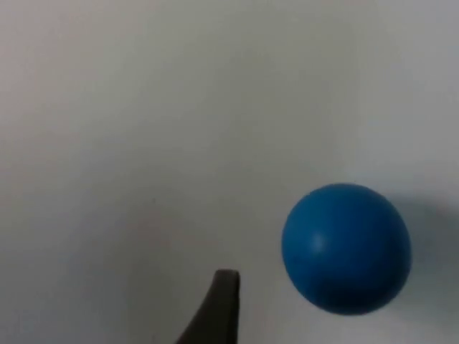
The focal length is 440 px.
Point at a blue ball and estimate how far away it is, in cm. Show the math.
Pixel: (346, 249)
Edge pixels: (346, 183), (346, 314)
Apparent span = 314 - 183 = 131 px
Physical span ≈ 4.3 cm
Depth = focal length · physical span / apparent span = 440 · 4.3 / 131 = 14.4 cm
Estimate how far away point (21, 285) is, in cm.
18.2
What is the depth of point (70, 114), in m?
0.180
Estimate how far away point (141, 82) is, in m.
0.179
